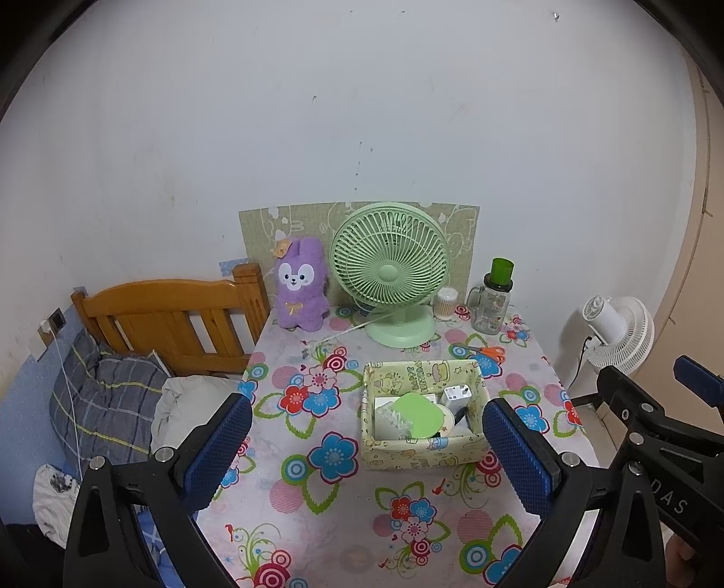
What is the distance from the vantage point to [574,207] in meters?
0.584

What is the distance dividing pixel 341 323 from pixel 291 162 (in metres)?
0.416

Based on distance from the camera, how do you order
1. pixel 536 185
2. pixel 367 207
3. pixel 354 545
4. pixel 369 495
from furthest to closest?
pixel 536 185
pixel 367 207
pixel 369 495
pixel 354 545

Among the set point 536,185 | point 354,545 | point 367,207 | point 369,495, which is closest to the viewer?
point 354,545

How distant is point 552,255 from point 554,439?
1.758 feet

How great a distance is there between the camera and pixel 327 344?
645mm

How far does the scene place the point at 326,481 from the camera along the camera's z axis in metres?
0.382

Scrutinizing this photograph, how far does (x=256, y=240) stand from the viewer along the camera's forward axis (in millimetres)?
660

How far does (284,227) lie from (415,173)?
1.115ft

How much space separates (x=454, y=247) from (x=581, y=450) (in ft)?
1.854

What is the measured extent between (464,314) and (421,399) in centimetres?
35.6

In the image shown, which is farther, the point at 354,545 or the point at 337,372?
the point at 337,372

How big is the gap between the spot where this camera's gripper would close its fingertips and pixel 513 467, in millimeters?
77

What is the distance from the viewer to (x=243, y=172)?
55.1cm

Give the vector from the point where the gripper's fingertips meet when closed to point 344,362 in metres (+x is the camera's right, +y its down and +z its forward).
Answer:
(-0.045, 0.065, 0.467)

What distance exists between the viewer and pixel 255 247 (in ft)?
2.199

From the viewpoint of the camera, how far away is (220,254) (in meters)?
0.677

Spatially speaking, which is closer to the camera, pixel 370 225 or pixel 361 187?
pixel 370 225

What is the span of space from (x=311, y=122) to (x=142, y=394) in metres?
0.944

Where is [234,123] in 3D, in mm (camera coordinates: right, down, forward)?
(-303, -446, 474)

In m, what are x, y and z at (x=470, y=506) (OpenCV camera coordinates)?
(0.160, 0.291, 0.330)

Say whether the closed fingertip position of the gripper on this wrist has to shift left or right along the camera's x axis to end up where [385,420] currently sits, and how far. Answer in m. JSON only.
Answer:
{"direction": "right", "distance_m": 0.030}

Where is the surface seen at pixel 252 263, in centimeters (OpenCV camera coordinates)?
(-30.3, -14.2, 69.3)

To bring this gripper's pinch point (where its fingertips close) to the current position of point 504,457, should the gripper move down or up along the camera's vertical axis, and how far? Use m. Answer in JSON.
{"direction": "down", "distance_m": 0.018}

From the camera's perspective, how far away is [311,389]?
539mm

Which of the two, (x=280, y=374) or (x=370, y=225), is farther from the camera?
(x=280, y=374)

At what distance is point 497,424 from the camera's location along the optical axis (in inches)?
3.67
